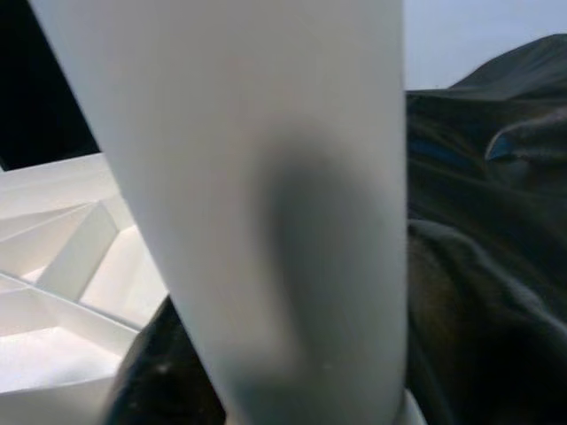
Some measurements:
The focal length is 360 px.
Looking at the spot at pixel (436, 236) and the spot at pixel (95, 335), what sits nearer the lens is the spot at pixel (436, 236).
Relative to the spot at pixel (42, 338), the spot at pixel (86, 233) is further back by 7.4 cm.
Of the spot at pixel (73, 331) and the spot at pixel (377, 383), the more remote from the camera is the spot at pixel (73, 331).
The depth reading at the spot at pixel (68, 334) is 19.8 cm.
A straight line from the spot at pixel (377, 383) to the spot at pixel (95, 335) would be 18.2 cm long.
